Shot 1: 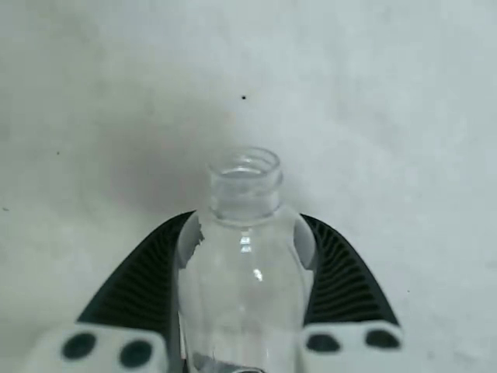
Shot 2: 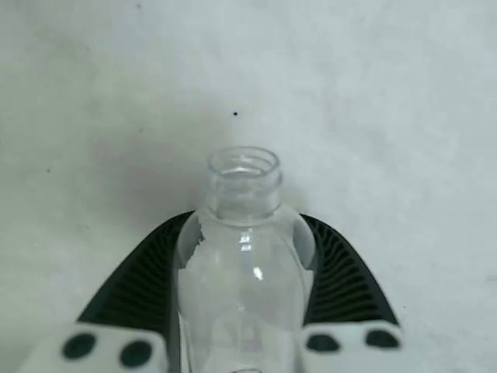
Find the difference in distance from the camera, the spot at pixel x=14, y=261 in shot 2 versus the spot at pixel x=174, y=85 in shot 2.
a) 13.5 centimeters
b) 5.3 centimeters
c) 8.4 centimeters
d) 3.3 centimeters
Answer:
d
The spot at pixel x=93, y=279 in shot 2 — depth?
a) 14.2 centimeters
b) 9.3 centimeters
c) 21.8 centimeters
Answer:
a
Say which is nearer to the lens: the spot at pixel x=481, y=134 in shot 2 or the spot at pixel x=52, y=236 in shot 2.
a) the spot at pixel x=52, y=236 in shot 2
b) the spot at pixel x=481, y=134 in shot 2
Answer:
b
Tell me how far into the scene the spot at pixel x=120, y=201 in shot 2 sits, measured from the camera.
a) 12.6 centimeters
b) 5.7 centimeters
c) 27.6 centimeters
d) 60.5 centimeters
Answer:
a
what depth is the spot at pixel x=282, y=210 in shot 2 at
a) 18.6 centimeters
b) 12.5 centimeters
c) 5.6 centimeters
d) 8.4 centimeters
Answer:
b
